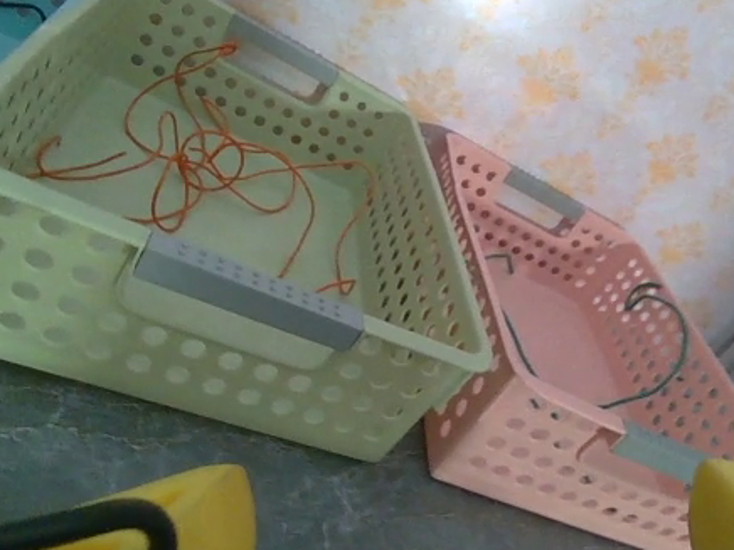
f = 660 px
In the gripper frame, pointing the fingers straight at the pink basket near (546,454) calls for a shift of 0.038 m right and 0.159 m down.
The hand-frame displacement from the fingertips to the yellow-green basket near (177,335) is 0.107 m left, 0.063 m down and 0.134 m forward.
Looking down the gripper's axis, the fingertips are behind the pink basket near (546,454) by 0.174 m.
